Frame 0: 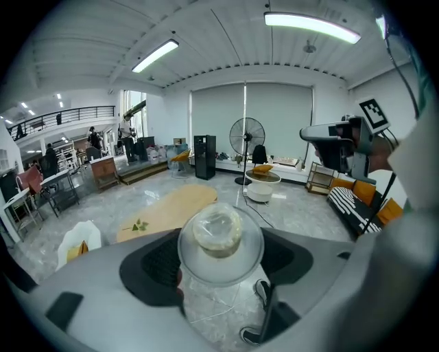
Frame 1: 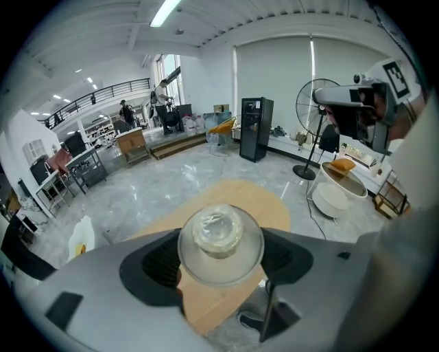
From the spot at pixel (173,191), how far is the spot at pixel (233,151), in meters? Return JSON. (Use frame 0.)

{"estimate_m": 2.37}

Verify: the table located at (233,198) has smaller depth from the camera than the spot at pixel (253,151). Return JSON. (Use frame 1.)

{"estimate": true}

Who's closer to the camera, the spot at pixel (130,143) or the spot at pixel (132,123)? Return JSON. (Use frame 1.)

{"estimate": "spot at pixel (130,143)"}

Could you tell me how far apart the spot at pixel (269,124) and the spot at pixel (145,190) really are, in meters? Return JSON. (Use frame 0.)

{"estimate_m": 3.53}

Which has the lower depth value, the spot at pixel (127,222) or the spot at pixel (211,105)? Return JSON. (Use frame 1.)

{"estimate": "spot at pixel (127,222)"}

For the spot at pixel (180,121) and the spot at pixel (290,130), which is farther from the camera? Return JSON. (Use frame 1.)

{"estimate": "spot at pixel (180,121)"}

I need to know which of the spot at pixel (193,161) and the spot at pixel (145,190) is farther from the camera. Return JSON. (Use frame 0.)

{"estimate": "spot at pixel (193,161)"}

